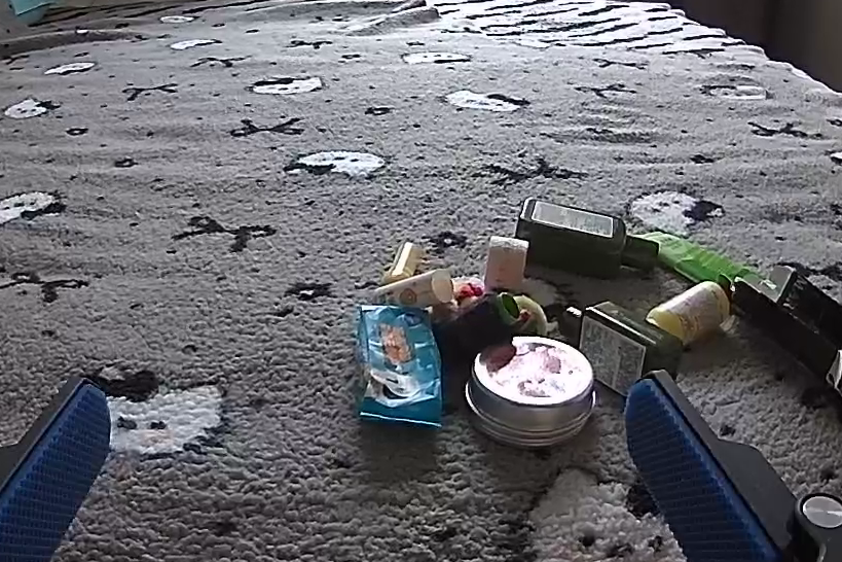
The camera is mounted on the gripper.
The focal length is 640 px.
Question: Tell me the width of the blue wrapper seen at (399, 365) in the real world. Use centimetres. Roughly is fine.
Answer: 4

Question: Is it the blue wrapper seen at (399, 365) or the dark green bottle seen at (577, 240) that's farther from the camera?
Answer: dark green bottle

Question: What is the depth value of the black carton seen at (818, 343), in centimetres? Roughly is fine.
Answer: 30

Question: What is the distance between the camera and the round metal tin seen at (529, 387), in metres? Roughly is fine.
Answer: 0.30

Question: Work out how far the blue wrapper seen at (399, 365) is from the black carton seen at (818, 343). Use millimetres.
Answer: 249

